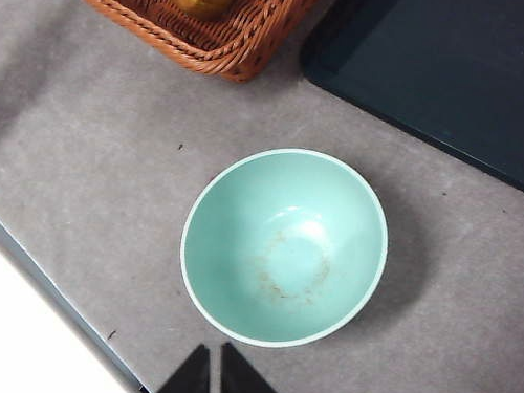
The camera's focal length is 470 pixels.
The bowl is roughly 4.8 inches across.
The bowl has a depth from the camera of 13.0 inches.
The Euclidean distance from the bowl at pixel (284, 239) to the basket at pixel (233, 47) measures 5.3 inches.
